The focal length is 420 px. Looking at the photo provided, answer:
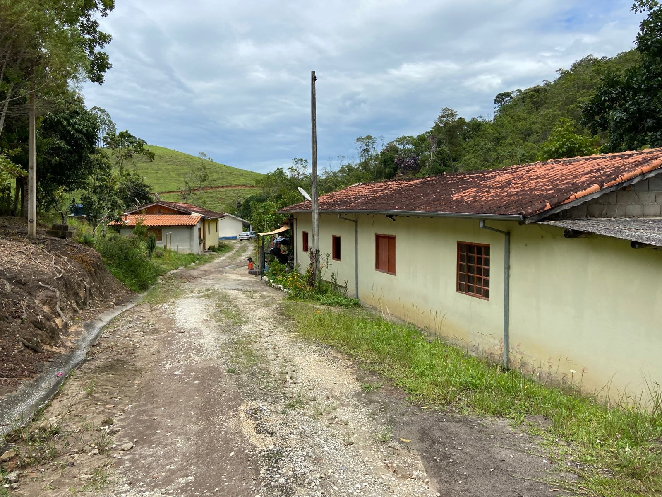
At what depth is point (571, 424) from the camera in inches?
165

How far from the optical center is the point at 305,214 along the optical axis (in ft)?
56.5

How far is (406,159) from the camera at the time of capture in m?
47.6

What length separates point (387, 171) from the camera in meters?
49.3

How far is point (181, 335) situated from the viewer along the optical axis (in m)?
8.87

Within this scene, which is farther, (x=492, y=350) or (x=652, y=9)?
(x=652, y=9)

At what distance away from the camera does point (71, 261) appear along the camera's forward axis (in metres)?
10.9

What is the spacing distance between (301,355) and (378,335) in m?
1.59

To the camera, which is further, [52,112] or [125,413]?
[52,112]

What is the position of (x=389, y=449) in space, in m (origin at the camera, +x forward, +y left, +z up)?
(4.06, -0.57, -1.96)

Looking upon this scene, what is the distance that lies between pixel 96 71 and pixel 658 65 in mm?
19950

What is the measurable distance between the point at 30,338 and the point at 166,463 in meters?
4.36

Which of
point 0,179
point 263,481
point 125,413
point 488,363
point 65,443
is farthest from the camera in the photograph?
point 0,179

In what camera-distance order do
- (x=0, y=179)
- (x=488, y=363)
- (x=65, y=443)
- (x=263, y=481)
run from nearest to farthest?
(x=263, y=481) → (x=65, y=443) → (x=488, y=363) → (x=0, y=179)

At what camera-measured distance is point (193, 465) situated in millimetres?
3863

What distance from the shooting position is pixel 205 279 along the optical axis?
19.2 meters

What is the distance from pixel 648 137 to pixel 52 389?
17427mm

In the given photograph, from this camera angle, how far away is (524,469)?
3584mm

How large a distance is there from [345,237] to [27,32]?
380 inches

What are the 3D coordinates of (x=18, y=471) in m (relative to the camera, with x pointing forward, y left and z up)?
(3.75, 2.81, -2.01)

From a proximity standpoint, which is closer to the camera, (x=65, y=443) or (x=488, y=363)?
(x=65, y=443)

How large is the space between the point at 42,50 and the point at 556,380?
43.6 feet

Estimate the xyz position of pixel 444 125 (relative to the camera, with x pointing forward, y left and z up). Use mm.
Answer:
(47906, -12993, 14133)
